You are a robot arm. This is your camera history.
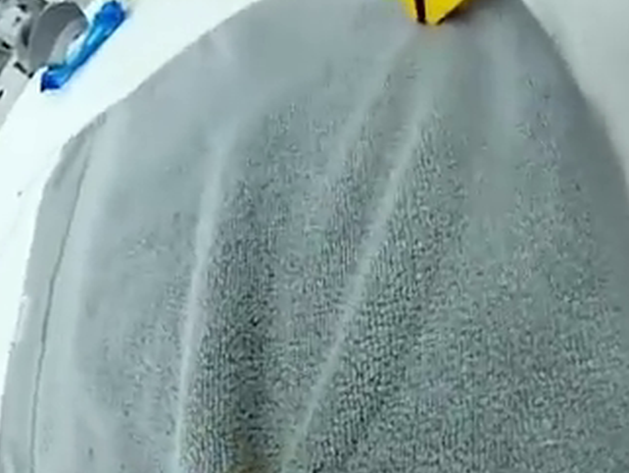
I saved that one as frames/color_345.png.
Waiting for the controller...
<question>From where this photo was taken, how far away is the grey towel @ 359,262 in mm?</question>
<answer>128</answer>
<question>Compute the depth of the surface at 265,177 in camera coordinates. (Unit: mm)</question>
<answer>164</answer>
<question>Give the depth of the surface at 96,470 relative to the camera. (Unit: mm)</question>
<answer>139</answer>
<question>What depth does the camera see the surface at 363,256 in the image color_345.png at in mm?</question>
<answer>129</answer>
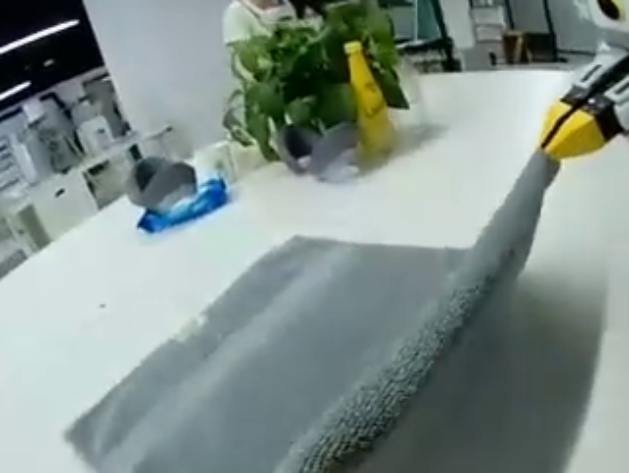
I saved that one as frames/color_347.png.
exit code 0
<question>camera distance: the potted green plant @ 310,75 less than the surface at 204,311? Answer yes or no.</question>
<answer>no</answer>
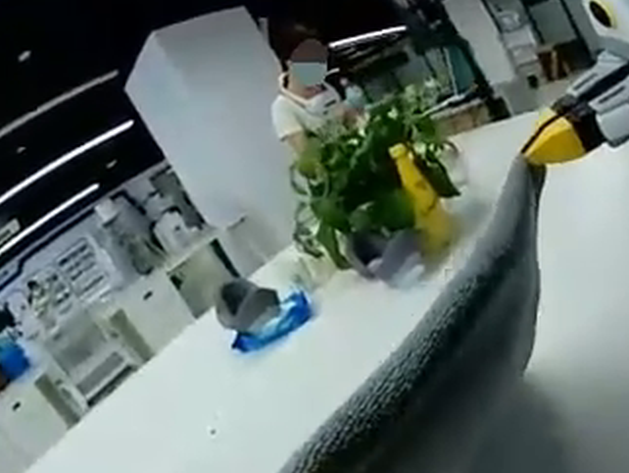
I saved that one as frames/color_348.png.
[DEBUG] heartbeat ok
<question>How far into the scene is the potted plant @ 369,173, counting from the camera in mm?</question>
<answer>763</answer>
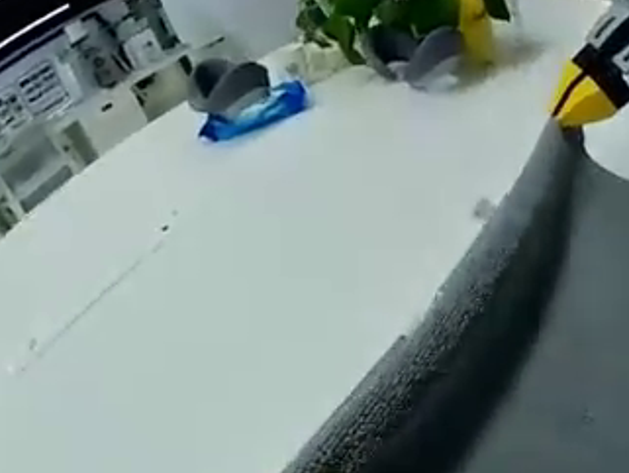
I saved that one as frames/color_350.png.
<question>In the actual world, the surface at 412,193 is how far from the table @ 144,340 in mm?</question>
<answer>256</answer>
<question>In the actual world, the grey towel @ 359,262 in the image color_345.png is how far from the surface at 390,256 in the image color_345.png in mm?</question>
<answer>10</answer>
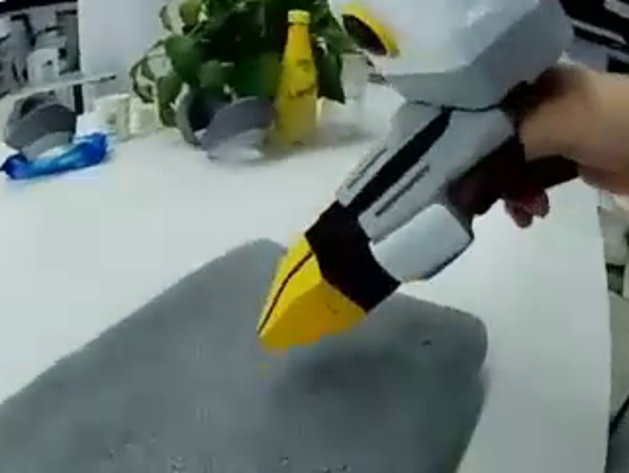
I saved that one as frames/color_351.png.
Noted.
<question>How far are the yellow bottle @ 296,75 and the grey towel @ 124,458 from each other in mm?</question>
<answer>533</answer>
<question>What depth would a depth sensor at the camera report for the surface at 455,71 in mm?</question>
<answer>125</answer>
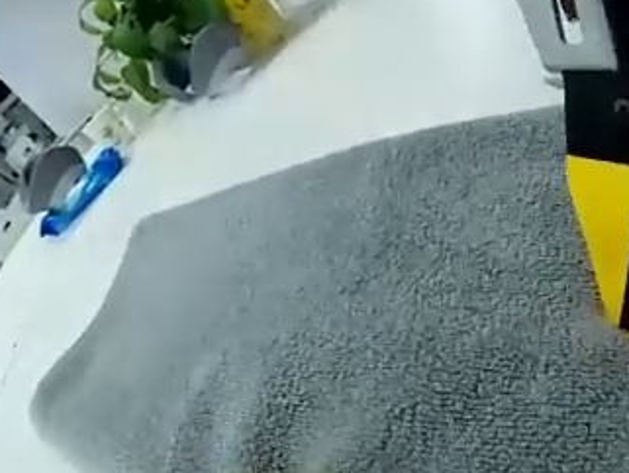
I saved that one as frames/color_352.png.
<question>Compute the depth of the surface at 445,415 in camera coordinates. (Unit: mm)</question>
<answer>101</answer>
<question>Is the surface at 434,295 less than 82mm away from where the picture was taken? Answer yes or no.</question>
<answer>no</answer>
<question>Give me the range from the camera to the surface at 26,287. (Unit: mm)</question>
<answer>495</answer>
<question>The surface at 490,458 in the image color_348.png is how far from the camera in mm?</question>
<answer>300</answer>
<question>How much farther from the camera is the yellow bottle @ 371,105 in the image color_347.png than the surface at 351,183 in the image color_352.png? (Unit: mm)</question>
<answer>509</answer>
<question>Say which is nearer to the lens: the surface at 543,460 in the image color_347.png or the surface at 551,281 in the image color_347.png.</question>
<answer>surface at 543,460 in the image color_347.png</answer>
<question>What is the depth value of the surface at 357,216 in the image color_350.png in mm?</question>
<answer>348</answer>
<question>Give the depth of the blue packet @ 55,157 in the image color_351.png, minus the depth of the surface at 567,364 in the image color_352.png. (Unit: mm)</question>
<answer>422</answer>
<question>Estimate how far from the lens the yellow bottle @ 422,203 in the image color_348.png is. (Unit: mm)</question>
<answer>741</answer>
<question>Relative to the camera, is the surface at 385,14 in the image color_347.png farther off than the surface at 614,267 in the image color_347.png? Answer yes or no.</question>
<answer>yes</answer>
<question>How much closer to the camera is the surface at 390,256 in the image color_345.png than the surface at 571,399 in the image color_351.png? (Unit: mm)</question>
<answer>73</answer>
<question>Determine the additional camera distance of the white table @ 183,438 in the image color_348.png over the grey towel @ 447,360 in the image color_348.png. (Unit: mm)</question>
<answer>451</answer>
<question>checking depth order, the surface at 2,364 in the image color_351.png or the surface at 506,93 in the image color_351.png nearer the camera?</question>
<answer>surface at 506,93 in the image color_351.png</answer>
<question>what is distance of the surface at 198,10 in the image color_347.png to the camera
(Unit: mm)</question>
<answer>3089</answer>
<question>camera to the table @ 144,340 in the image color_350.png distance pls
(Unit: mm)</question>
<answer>307</answer>
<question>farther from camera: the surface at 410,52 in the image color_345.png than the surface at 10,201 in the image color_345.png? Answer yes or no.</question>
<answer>no</answer>
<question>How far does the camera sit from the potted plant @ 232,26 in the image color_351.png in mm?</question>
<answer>550</answer>
